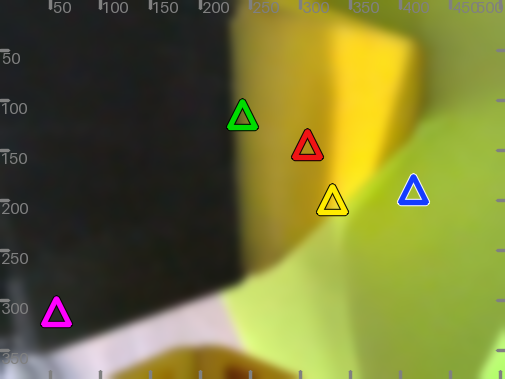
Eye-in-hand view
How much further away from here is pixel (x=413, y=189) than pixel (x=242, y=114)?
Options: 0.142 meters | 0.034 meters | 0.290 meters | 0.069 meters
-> 0.034 meters
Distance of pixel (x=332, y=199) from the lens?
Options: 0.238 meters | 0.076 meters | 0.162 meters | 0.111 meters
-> 0.076 meters
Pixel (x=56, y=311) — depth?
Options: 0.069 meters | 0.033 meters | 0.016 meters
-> 0.069 meters
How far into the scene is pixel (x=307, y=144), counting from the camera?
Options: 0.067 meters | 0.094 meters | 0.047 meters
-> 0.067 meters
